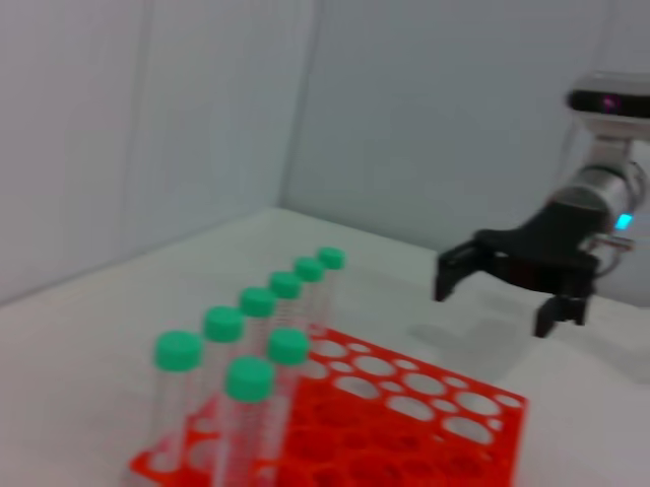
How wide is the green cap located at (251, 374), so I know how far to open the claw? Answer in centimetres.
2.0
